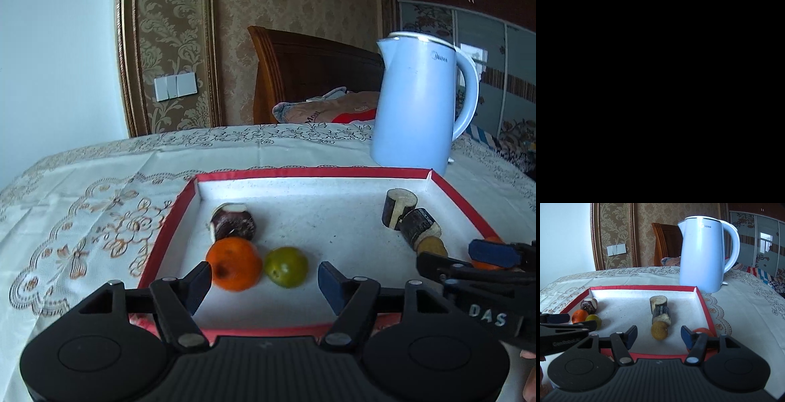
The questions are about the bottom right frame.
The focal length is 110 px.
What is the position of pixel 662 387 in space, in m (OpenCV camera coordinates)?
(0.002, 0.037, 0.038)

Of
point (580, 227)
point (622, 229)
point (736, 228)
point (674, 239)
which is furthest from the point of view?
point (674, 239)

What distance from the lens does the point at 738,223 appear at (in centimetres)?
214.5

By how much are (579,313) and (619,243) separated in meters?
0.903

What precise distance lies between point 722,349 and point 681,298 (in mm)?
230

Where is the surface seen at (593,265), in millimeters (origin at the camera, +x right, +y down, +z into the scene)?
(-572, -296, 854)

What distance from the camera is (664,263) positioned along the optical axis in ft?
3.671

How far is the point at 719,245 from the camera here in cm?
27.5

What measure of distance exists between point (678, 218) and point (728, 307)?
4.873ft

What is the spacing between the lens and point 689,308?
255mm

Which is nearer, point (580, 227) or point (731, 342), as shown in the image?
point (731, 342)

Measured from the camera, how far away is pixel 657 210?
1.021 metres

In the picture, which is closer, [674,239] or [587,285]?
[587,285]

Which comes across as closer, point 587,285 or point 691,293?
point 691,293

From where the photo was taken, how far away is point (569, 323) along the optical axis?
8.34 inches

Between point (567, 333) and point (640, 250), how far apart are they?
1.166 metres

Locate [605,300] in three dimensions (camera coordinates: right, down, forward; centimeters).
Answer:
(-15.0, 0.2, 30.1)

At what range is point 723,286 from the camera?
14.27 inches

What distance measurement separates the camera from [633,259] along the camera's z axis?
1.054 metres

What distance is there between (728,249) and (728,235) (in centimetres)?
44.6

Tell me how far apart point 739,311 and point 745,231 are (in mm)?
3540

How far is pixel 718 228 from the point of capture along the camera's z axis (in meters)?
0.248

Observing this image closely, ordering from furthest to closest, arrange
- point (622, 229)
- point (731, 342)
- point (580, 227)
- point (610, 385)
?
1. point (622, 229)
2. point (580, 227)
3. point (731, 342)
4. point (610, 385)
